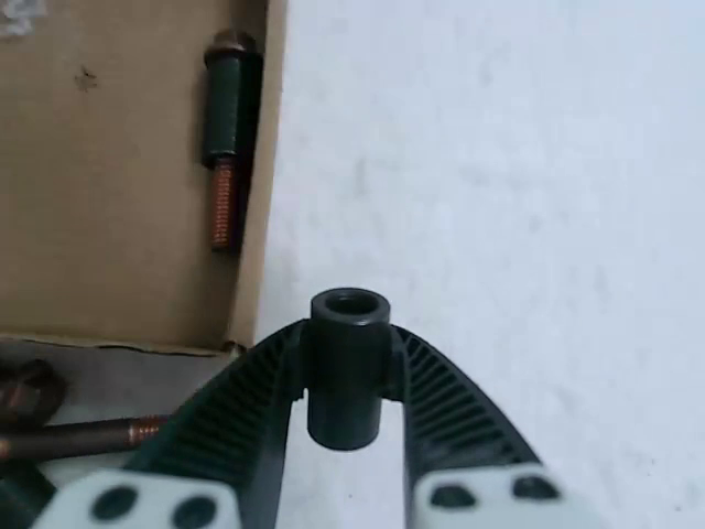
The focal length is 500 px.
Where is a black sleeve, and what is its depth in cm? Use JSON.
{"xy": [347, 369], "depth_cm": 12.1}
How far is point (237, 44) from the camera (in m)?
0.17
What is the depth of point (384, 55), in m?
0.20
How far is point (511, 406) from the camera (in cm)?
17.9
